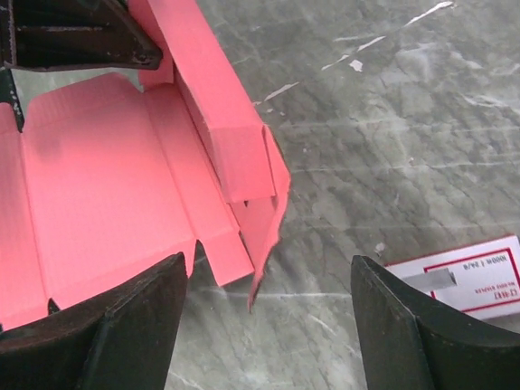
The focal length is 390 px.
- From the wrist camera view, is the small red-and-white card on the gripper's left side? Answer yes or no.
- No.
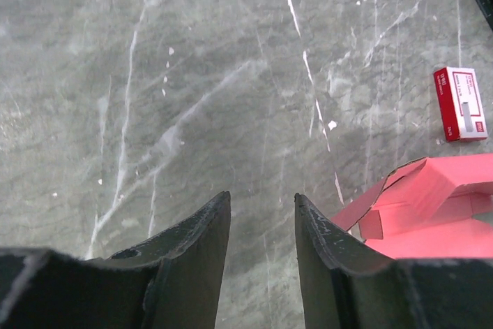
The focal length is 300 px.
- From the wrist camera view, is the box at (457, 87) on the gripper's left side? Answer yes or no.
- No.
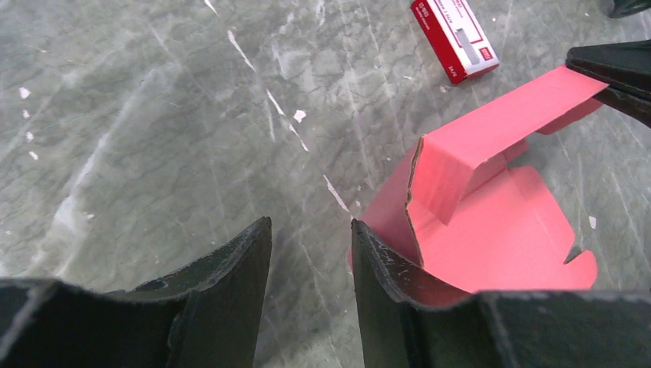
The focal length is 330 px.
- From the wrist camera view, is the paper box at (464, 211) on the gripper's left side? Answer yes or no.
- No.
